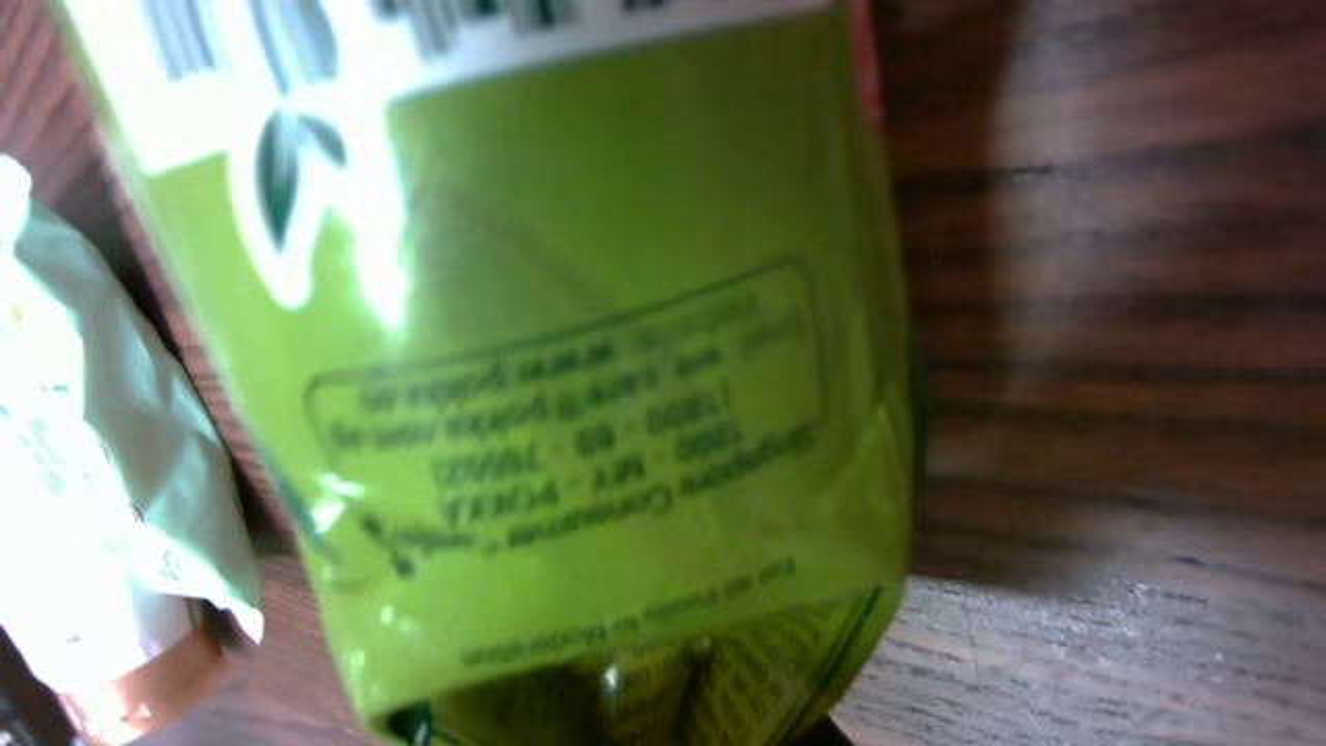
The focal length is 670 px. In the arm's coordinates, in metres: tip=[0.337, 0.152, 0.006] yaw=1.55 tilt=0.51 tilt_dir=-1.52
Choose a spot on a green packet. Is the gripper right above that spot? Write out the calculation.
Green packet: pixel (519, 216)
Spot straight below the gripper: (709, 543)
Gap right in the image ≈ 0.001 m
Gap up in the image ≈ 0.061 m
Image right, in the arm's axes = (cos(yaw), sin(yaw)) = (cos(1.55), sin(1.55)) = (0.021, 1.000)
Image up, in the arm's axes = (-sin(yaw), cos(yaw)) = (-1.000, 0.021)
Move = gap right × image right + gap up × image up = 0.001 × (0.021, 1.000) + 0.061 × (-1.000, 0.021) = (-0.061, 0.002) m
Target = tip + move = (0.337, 0.152) + (-0.061, 0.002) = (0.276, 0.154) m
Length of the move = √((-0.061)² + 0.002²) = 0.061 m
Lined up (within 0.02 m)? 0.061 ≥ 0.02, so no
